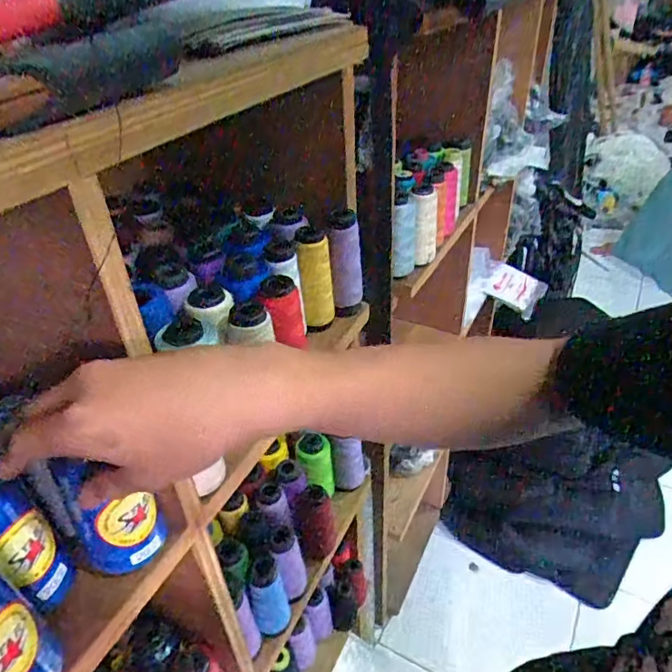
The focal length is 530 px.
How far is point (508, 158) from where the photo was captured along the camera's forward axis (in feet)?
3.454

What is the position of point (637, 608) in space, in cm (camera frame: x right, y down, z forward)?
(74.2, 67.1, 130.1)

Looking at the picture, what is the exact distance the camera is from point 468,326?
1.185 meters

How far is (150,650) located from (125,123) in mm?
504

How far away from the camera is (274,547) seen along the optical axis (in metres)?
0.615

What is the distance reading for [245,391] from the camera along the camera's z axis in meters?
0.260

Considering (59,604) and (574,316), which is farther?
(574,316)

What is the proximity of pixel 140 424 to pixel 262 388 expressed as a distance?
0.059m

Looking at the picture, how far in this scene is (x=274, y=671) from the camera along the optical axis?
0.768m

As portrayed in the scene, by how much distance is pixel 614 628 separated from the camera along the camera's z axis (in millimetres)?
1285

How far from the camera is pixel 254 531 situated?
0.627 meters

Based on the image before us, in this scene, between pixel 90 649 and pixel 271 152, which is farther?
pixel 271 152

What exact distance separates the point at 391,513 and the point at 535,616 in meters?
0.580

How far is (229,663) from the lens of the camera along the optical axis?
554 mm

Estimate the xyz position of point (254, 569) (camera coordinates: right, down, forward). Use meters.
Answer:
(-0.091, 0.262, 0.594)

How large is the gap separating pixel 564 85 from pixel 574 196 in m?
0.655

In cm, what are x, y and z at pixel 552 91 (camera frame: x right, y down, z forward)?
(50.2, -56.7, 122.6)

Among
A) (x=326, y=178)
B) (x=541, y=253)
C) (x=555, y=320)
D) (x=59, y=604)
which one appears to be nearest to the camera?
(x=59, y=604)

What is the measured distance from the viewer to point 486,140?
1073mm

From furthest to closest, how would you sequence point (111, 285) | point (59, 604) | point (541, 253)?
point (541, 253)
point (59, 604)
point (111, 285)

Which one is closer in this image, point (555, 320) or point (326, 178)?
point (326, 178)

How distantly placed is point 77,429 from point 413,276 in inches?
22.72
